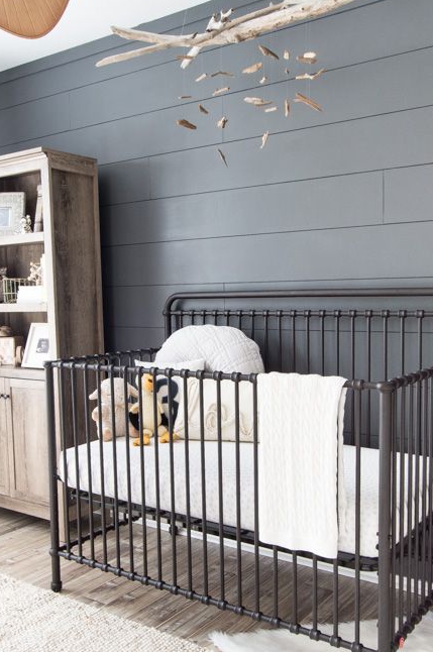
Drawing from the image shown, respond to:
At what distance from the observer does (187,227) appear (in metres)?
2.98

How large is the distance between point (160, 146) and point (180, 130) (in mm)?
128

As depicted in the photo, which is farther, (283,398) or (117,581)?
(117,581)

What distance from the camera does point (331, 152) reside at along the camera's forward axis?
8.33 feet

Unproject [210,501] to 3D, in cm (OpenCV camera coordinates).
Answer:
(-2, 56, 206)

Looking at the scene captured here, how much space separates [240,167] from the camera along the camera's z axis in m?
2.79

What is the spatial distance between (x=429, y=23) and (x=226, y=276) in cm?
123

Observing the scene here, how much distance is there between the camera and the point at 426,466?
6.25 ft

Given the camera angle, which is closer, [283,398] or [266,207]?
[283,398]

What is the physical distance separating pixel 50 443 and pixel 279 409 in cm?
104

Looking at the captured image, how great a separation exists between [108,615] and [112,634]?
0.43 feet

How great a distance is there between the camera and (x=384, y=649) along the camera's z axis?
1653mm

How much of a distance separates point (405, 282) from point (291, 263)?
485 millimetres

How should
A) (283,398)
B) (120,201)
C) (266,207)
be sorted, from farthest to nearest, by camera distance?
(120,201) > (266,207) > (283,398)

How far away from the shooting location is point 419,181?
2.34 metres

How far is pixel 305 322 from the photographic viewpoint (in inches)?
104

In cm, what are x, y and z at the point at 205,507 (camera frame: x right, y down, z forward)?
(-3, 56, 200)

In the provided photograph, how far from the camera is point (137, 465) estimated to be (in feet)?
7.43

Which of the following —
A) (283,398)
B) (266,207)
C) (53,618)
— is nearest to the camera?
(283,398)

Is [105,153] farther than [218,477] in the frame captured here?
Yes

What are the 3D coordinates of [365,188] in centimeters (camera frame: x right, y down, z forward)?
(56, -52, 246)

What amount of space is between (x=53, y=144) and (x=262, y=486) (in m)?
2.38

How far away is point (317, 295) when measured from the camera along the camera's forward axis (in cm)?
252
